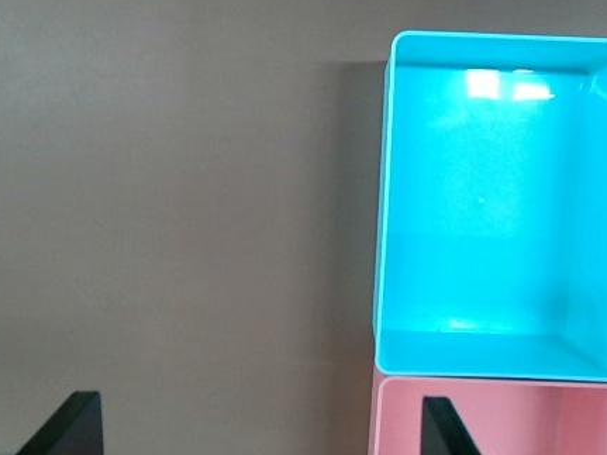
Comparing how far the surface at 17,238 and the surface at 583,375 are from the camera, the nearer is the surface at 583,375.
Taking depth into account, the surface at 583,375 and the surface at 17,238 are 61.0 cm apart.
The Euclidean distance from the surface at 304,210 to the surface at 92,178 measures 23.7 cm.
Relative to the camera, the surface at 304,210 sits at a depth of 60.2 cm.
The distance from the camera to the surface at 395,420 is 63.0 cm.
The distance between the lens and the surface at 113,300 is 61.6 cm.
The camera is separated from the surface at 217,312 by 61.7 cm.
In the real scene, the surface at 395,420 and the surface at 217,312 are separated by 23.8 cm, point to point.
